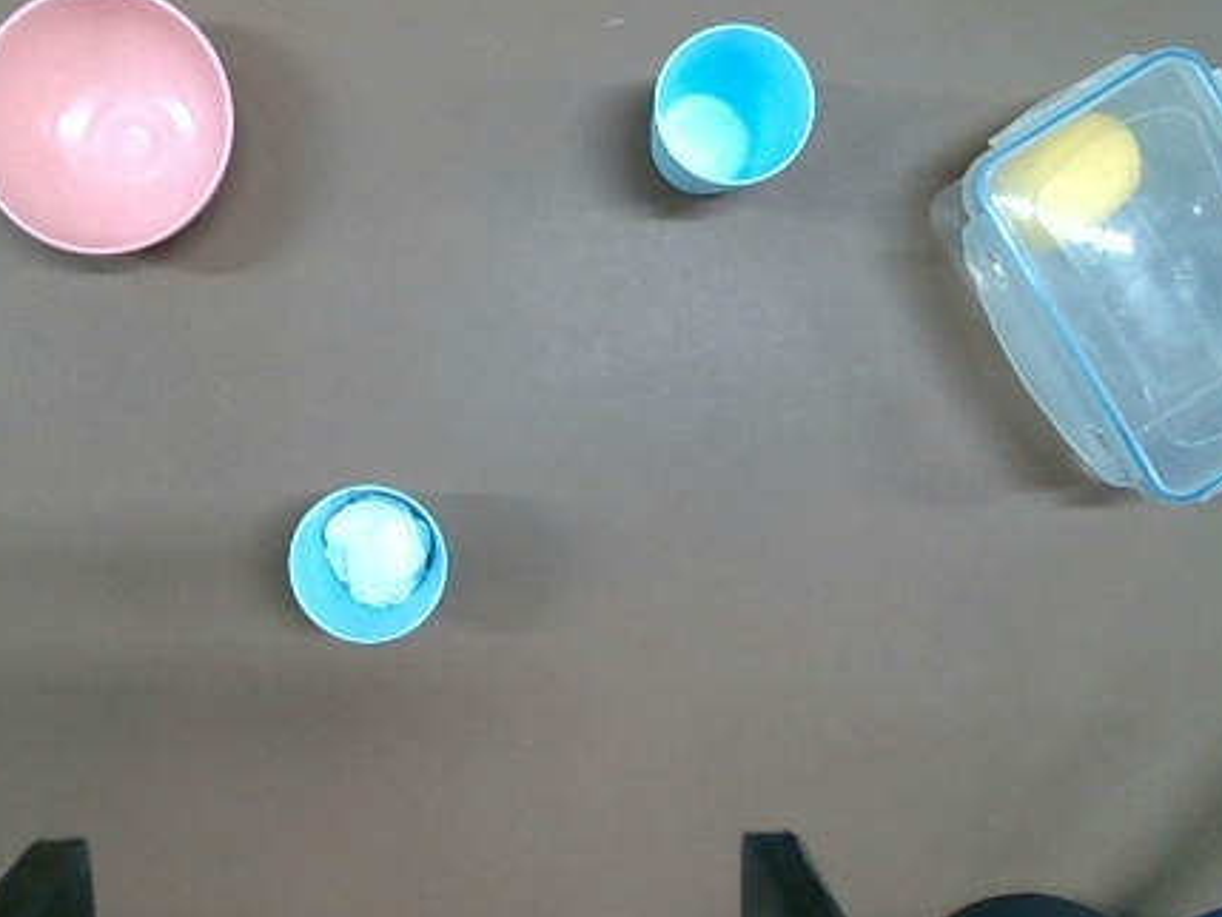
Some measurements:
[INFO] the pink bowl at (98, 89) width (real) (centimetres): 13
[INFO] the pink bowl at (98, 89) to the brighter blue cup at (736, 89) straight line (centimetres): 34
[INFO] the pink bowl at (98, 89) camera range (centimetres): 58
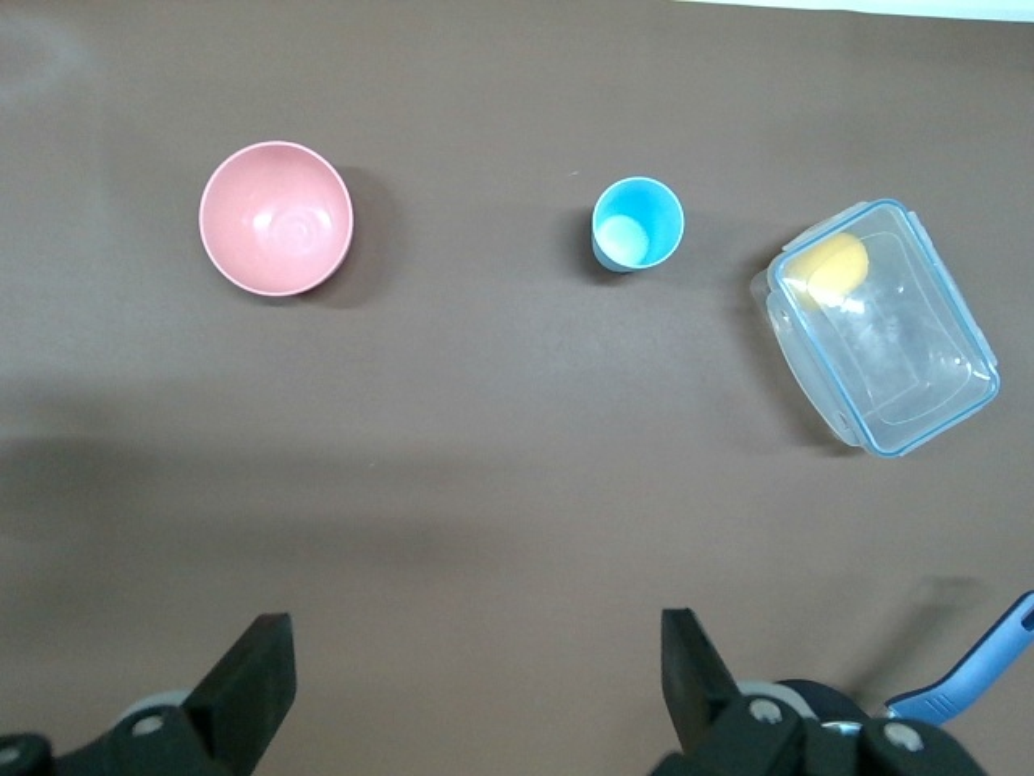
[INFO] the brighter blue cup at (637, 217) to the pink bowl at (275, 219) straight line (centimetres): 34
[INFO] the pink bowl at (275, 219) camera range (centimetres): 58
